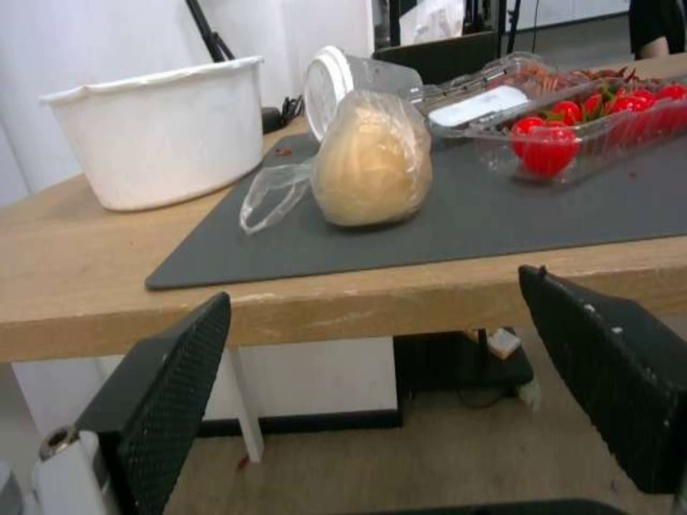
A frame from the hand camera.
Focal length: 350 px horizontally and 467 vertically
Do you think the spot at [549, 32] or the bagged bun seen at [372, 164] is closer to the camera?
The bagged bun seen at [372, 164]
Do you think the spot at [537, 45] or the spot at [636, 139] is closer to the camera?
The spot at [636, 139]
Do you think the spot at [444, 164] or the spot at [23, 51] is closer to the camera?
The spot at [444, 164]
Do you think the spot at [129, 61] or the spot at [372, 117] is closer to the camera?
The spot at [372, 117]
